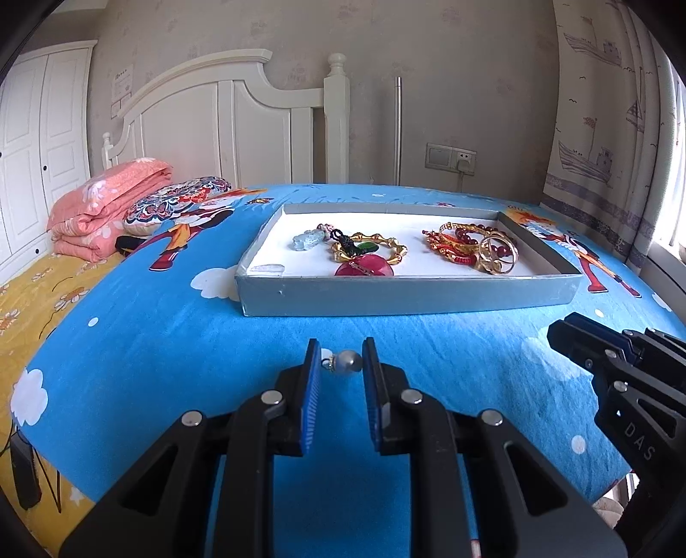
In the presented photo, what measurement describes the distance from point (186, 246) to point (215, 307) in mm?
154

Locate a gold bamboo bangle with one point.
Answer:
(386, 249)

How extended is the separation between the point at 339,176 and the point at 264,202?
480mm

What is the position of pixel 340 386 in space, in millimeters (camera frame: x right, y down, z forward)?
(-1, 54, 130)

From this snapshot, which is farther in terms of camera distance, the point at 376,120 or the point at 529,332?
the point at 376,120

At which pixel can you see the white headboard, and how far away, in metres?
(223, 120), 0.811 metres

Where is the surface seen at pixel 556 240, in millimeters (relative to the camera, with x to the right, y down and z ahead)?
(354, -70, 327)

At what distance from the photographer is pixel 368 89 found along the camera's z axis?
0.707 metres

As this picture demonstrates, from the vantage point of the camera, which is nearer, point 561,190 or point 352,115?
point 561,190

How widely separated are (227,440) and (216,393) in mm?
68

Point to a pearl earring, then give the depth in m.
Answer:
[348,363], 0.114 m

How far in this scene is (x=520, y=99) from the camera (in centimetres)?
57.8

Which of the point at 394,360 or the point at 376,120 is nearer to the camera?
the point at 394,360

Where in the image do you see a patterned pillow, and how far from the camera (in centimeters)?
(176, 201), 58.2 centimeters

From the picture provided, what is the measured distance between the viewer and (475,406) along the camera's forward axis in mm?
114

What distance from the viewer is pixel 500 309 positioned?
0.589 ft

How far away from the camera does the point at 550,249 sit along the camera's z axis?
0.214 metres

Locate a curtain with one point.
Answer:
(608, 128)

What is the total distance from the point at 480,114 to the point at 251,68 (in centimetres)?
81.8

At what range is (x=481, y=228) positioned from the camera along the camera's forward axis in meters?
0.301

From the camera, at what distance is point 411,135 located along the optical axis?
0.758 meters

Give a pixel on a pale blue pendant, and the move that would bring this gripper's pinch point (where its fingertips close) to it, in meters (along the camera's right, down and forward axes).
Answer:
[307, 240], offset (-0.034, -0.076, 0.125)

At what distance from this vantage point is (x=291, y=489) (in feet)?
0.270
